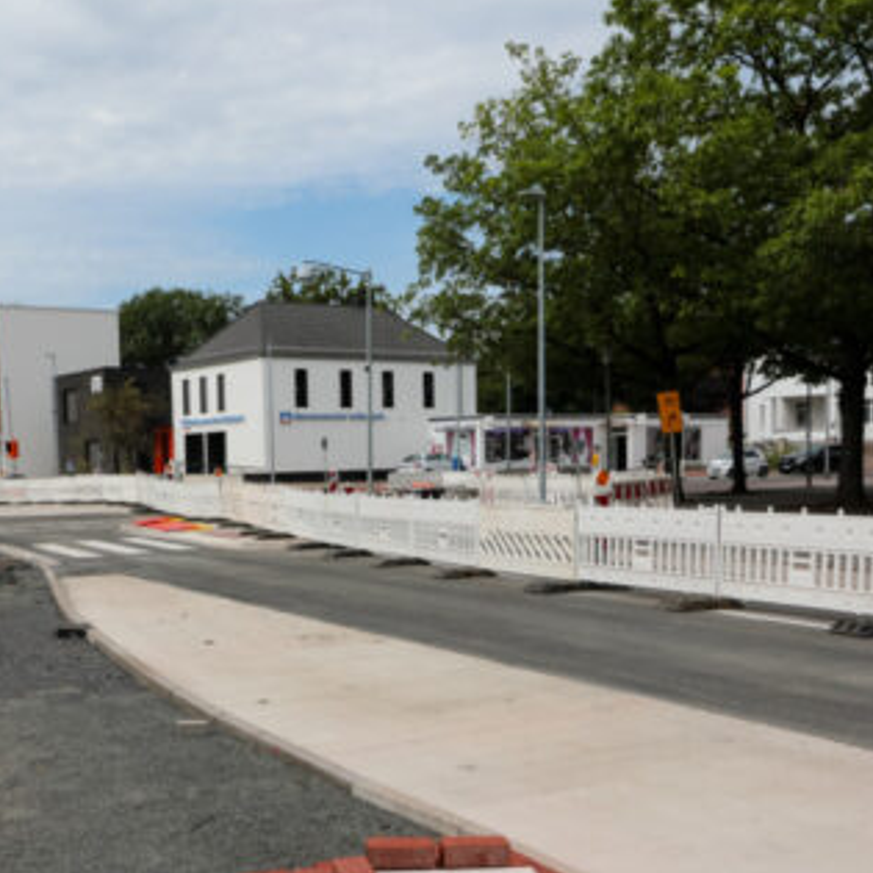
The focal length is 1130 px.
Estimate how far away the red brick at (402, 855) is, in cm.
454.7
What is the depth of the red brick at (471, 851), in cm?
462.1
